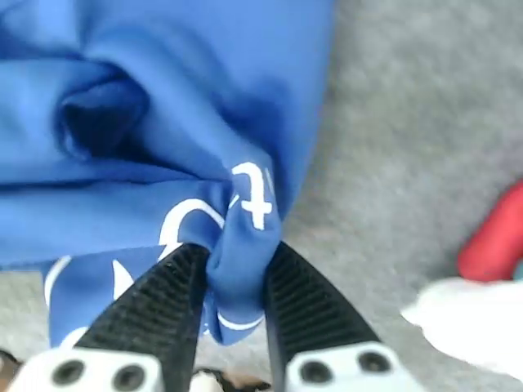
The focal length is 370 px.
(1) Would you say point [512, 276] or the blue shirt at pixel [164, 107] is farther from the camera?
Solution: point [512, 276]
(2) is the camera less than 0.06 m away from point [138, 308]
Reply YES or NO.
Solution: NO.
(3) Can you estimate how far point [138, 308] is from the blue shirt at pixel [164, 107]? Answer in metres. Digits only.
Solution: 0.063
